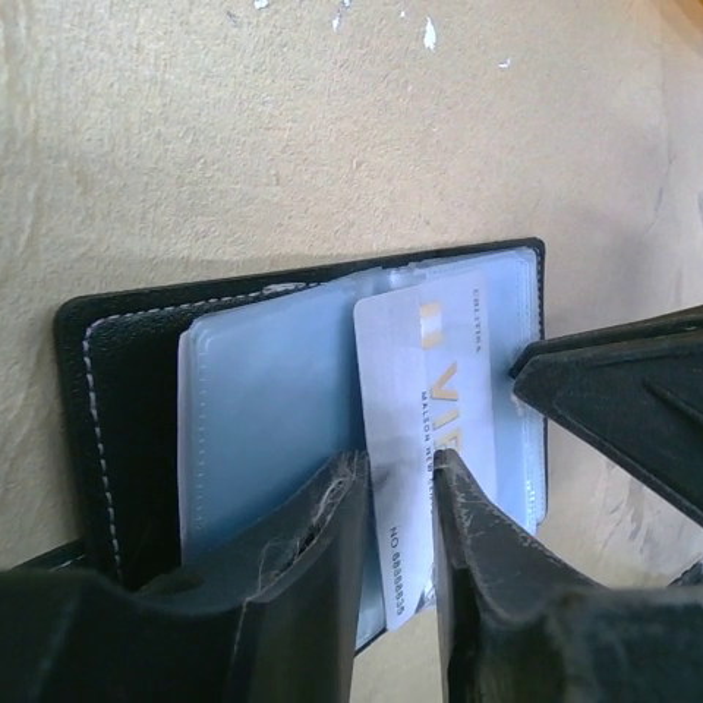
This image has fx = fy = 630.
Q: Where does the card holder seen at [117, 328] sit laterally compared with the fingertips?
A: Estimate: 0.044 m to the left.
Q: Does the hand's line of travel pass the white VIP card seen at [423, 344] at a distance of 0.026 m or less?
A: yes
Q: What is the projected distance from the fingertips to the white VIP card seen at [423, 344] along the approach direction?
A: Something like 0.028 m.
